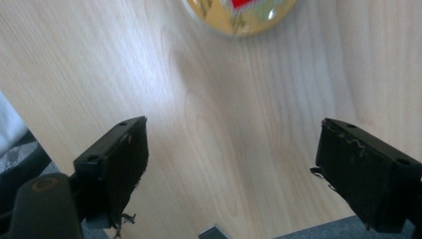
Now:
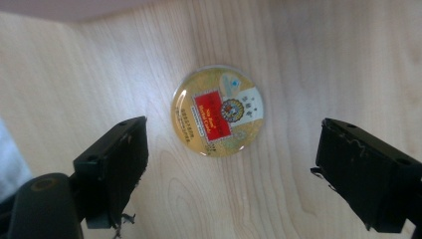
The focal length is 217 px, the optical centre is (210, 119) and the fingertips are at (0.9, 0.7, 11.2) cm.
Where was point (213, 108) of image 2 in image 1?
out of view
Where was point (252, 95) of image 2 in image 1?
out of view
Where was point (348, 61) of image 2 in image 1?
out of view
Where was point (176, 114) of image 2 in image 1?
out of view
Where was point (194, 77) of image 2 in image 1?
out of view
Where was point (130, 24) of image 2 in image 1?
out of view
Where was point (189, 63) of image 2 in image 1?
out of view
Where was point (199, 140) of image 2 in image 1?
[220, 12]
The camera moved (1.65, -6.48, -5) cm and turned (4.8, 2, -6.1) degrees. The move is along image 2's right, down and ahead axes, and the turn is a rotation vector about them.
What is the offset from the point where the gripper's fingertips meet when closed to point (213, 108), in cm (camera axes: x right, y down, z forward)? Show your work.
Same point in image 1: out of view, so can't triangulate
Depth ≈ 16.3 cm
Right of the camera = (x - centre x) · depth / focal length = (213 - 210) · 16.3 / 217 = 0.2 cm
Down from the camera = (y - centre y) · depth / focal length = (108 - 119) · 16.3 / 217 = -0.8 cm
From the fingertips = (right, down, depth) - fingertips = (0.2, -0.8, 16.3) - (0.9, 0.7, 11.2) = (-0.7, -1.5, 5.1) cm
Between the fingers? no
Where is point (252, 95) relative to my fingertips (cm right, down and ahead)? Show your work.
Same point in image 1: out of view, so can't triangulate
Depth ≈ 16.1 cm
Right of the camera = (x - centre x) · depth / focal length = (252 - 210) · 16.1 / 217 = 3.1 cm
Down from the camera = (y - centre y) · depth / focal length = (95 - 119) · 16.1 / 217 = -1.8 cm
From the fingertips = (right, down, depth) - fingertips = (3.1, -1.8, 16.1) - (0.9, 0.7, 11.2) = (2.2, -2.5, 4.9) cm
Between the fingers? no
